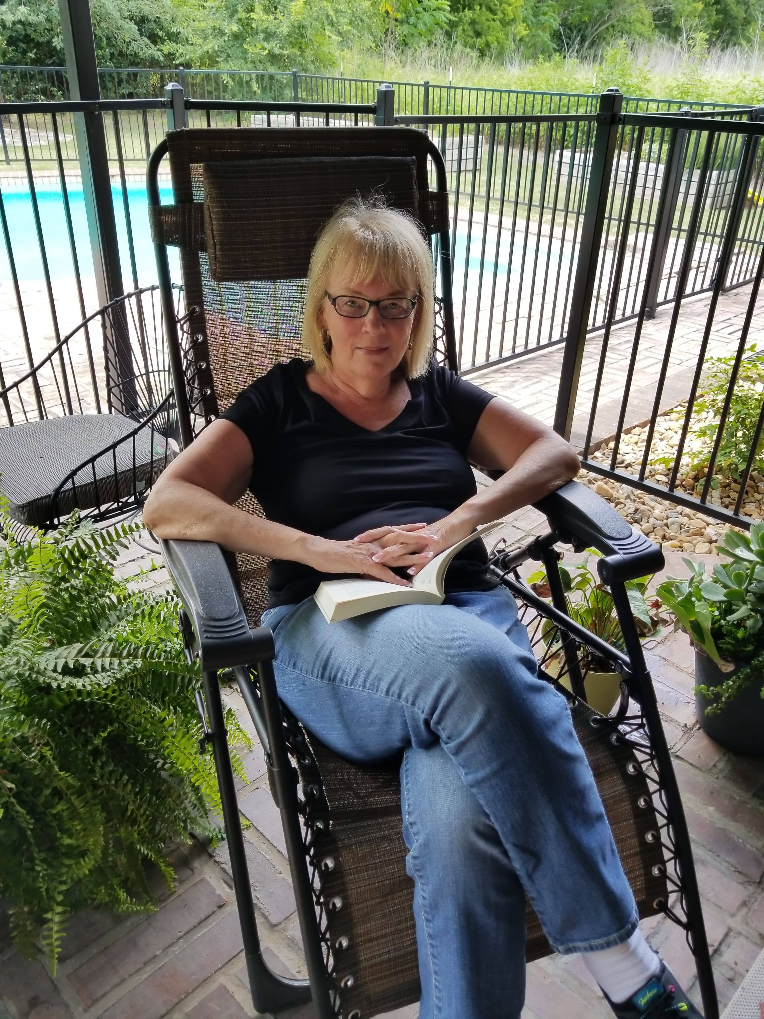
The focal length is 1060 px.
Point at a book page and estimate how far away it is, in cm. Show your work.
Position in the image: (442, 562)
Opposite edges: (418, 590), (493, 521)
Apparent size = sqrt((493 - 418)^2 + (590 - 521)^2) = 102 px
Physical size: about 13.8 cm
Depth = focal length * physical size / apparent size = 1060 * 13.8 / 102 = 143.4 cm
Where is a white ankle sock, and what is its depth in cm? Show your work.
Position in the image: (622, 967)
Opposite edges: (594, 977), (656, 955)
Apparent size = sqrt((656 - 594)^2 + (977 - 955)^2) = 66 px
Physical size: about 7.7 cm
Depth = focal length * physical size / apparent size = 1060 * 7.7 / 66 = 123.7 cm
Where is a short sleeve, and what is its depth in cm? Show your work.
Position in the image: (259, 410)
Opposite edges: (255, 462), (274, 365)
Apparent size = sqrt((274 - 255)^2 + (462 - 365)^2) = 99 px
Physical size: about 14.7 cm
Depth = focal length * physical size / apparent size = 1060 * 14.7 / 99 = 157.4 cm
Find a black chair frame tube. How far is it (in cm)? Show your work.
Position in the image: (235, 840)
Opposite edges: (202, 675), (275, 1008)
Apparent size = sqrt((275 - 202)^2 + (1008 - 675)^2) = 341 px
Physical size: about 44.3 cm
Depth = focal length * physical size / apparent size = 1060 * 44.3 / 341 = 137.7 cm
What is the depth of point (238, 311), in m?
1.729
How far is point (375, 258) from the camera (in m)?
1.546
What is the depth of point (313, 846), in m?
1.259
